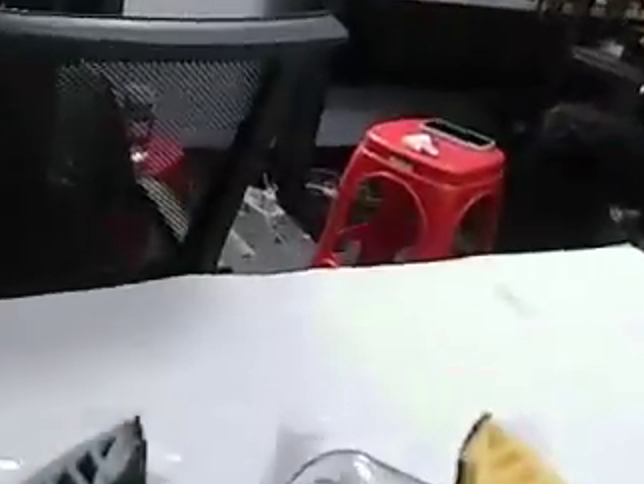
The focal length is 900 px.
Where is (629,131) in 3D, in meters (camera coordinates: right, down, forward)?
(0.665, -0.243, 2.077)

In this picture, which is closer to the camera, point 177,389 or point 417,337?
point 177,389

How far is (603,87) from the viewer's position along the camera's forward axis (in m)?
2.21

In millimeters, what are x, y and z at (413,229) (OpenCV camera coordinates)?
(180, -26, 1837)

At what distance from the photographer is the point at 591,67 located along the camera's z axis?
86.77 inches

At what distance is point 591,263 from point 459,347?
22.8 centimetres

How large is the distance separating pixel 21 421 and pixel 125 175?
220 millimetres

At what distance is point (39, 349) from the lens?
0.52m

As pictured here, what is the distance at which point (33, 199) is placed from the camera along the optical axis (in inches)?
23.86

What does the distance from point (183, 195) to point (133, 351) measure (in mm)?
159

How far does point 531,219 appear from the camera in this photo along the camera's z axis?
7.059 feet

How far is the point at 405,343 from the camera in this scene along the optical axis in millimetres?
620

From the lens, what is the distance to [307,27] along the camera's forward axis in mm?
613

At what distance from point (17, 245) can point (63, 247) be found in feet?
0.11

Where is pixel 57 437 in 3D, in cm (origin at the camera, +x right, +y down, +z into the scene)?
(-13.7, 10.1, 45.5)

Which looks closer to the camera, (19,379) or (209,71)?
(19,379)

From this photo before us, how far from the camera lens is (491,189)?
73.19 inches

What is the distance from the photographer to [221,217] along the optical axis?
67.6 cm

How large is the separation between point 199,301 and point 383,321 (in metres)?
0.13

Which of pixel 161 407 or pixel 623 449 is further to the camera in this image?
pixel 623 449

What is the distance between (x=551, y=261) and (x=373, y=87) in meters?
1.57
